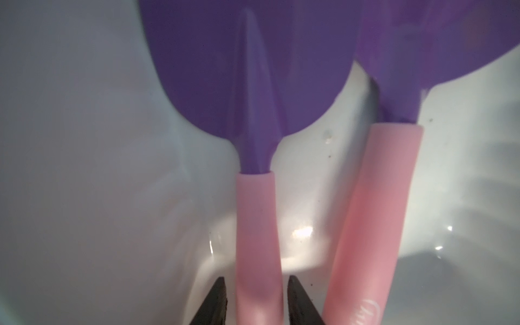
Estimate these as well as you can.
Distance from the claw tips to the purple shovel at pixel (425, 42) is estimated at 11.8 centimeters.
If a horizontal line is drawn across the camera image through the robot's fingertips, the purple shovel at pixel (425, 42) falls above it.
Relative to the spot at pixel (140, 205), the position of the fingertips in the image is lower.
